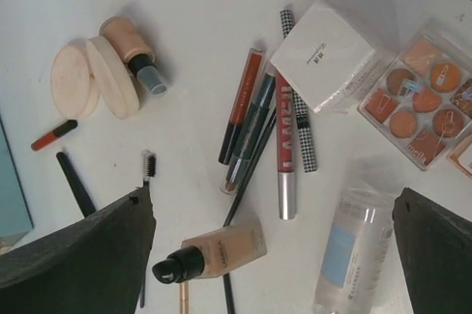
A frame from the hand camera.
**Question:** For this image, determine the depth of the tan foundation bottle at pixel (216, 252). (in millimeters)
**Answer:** ~316 mm

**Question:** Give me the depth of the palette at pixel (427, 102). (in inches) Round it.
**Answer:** ~11 in

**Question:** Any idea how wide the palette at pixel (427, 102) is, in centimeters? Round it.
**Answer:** ~7 cm

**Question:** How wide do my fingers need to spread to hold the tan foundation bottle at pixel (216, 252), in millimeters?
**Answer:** ~32 mm

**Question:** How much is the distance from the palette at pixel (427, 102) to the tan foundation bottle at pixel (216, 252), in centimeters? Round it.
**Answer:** ~19 cm

